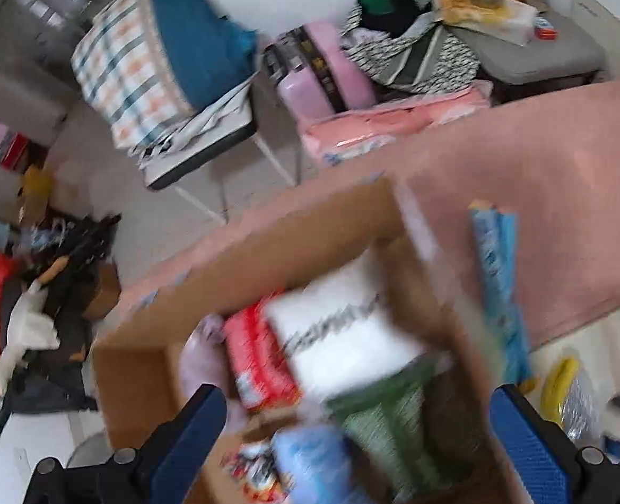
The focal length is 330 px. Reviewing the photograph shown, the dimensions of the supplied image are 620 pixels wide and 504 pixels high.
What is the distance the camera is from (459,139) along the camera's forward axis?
0.28 m

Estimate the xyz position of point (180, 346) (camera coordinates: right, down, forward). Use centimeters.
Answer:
(-15.5, 10.6, 35.4)

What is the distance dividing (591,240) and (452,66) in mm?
672

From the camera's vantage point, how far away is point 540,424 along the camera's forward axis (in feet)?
0.22

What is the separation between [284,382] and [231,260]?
112 mm

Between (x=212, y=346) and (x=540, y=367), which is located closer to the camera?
(x=540, y=367)

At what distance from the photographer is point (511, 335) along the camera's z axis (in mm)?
207

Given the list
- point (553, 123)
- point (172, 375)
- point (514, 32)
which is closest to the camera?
point (553, 123)

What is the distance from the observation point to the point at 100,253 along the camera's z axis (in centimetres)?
150.4

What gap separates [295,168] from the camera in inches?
48.17

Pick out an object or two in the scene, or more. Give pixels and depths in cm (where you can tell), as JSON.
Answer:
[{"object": "red pack", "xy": [258, 360], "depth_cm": 27.3}, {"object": "light blue pack", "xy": [321, 482], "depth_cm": 20.0}, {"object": "white pack", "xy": [347, 332]}, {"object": "green pack", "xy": [396, 433], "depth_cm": 18.8}, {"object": "cardboard box", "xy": [151, 381], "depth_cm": 33.8}]

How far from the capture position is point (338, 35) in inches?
28.49

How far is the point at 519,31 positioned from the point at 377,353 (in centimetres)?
85.3

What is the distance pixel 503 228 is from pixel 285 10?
0.91 meters

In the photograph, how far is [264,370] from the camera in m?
0.27

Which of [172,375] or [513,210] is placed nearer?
[513,210]

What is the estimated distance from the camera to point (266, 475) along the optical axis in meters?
0.23

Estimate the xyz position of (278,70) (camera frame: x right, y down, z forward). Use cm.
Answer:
(-9.4, -47.2, 75.7)
